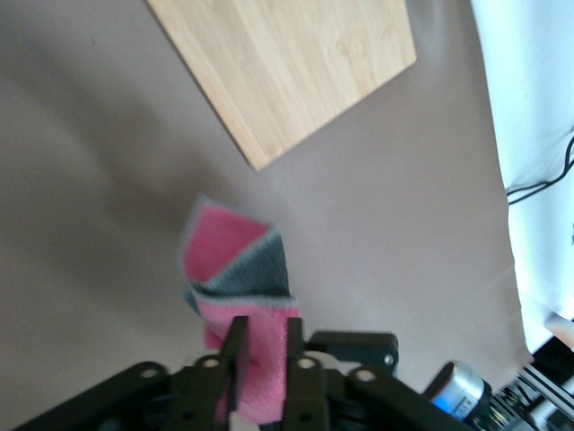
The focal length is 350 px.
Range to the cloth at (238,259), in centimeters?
~16.3 centimeters
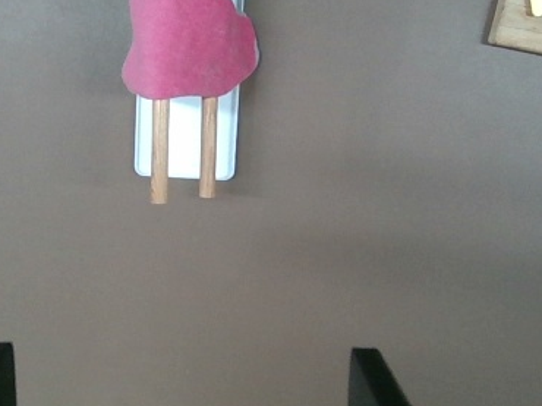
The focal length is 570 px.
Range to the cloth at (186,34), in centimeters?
~44.4 centimeters
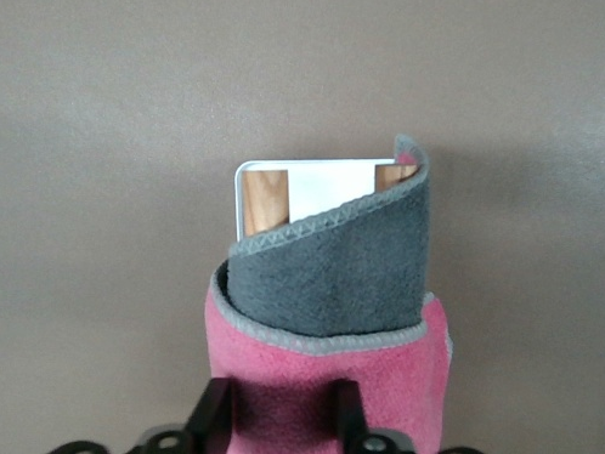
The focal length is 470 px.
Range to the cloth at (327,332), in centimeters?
~15.3 centimeters
